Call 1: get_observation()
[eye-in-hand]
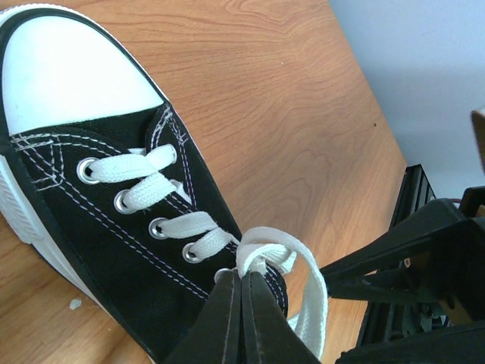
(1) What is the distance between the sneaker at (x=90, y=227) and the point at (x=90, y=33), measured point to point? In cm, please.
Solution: 8.1 centimetres.
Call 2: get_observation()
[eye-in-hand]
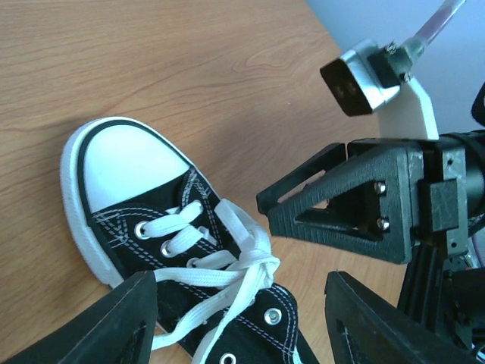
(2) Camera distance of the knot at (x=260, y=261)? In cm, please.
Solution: 14.4 centimetres.
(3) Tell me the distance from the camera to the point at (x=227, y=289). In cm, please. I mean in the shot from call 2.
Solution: 14.8 centimetres.
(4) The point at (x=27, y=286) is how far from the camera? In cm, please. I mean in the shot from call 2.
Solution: 14.8 centimetres.
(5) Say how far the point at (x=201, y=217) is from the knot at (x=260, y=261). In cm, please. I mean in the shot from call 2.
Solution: 5.6 centimetres.
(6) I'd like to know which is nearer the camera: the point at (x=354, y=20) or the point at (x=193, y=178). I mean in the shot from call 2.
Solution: The point at (x=193, y=178).
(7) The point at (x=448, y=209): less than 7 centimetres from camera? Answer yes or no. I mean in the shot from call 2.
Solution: No.
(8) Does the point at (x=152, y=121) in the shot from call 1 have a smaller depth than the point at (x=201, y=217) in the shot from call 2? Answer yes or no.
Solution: Yes.
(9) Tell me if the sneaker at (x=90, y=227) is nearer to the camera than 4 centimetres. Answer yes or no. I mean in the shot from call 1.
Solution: No.
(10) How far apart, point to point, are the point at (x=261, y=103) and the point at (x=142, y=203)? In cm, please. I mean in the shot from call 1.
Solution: 18.6 centimetres.
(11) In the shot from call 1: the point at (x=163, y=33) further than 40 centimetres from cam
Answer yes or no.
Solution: No.
